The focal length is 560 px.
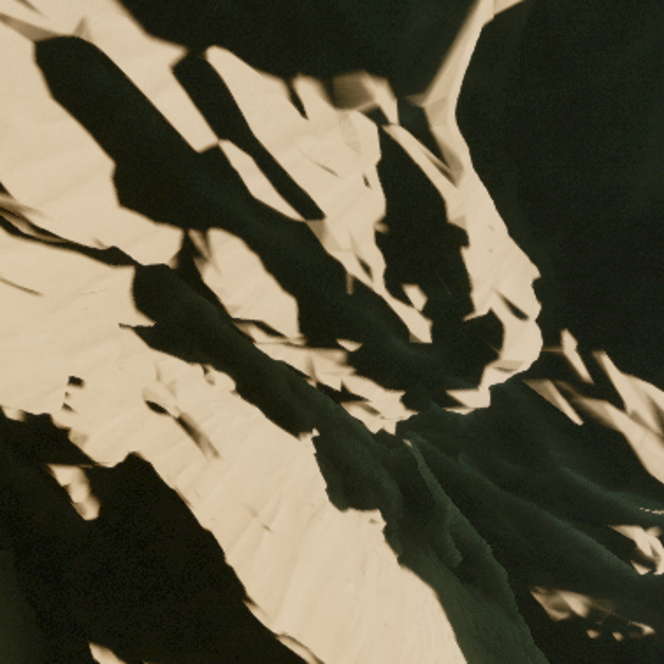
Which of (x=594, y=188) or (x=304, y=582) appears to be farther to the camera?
(x=594, y=188)

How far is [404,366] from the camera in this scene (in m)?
15.8

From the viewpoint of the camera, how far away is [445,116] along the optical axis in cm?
1205

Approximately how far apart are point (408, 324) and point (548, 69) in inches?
310

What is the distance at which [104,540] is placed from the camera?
46.9 feet

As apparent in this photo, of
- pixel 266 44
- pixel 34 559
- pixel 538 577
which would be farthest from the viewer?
pixel 538 577

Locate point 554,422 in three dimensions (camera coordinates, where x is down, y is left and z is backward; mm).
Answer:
(2726, -6848, -17593)

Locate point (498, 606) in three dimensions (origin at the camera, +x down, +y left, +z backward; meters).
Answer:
(13.07, -7.96, -28.07)

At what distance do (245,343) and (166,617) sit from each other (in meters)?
7.26

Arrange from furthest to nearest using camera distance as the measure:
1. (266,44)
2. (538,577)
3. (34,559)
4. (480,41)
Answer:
(538,577) → (34,559) → (480,41) → (266,44)

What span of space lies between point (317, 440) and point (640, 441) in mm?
9980

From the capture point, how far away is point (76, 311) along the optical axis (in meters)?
10.7

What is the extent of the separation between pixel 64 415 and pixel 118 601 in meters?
6.45

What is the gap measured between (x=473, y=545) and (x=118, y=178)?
28.4 meters

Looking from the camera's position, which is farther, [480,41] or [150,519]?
[150,519]

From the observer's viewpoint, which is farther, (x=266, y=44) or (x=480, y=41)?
(x=480, y=41)

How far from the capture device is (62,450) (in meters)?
12.1

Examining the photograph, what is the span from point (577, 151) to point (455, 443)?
11830 millimetres

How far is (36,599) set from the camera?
15792mm

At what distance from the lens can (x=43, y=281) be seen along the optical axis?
32.9ft

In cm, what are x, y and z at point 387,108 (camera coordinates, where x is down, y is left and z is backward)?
(-470, -115, -1140)

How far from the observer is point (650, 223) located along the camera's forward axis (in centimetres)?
1774

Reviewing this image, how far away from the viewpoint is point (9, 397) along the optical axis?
28.5 feet
